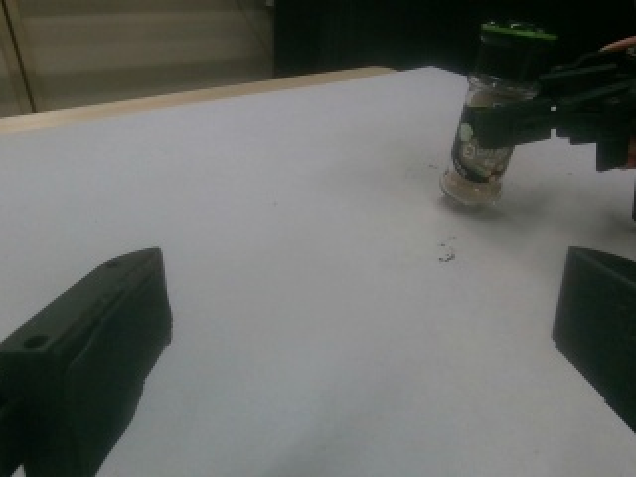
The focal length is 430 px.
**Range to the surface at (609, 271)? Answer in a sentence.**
I'd estimate 3.1 inches.

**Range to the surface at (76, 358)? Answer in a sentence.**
I'd estimate 2.5 inches.

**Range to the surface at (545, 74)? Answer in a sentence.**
I'd estimate 11.0 inches.

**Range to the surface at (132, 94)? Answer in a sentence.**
I'd estimate 57.0 inches.

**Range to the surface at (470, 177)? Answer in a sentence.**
I'd estimate 11.0 inches.

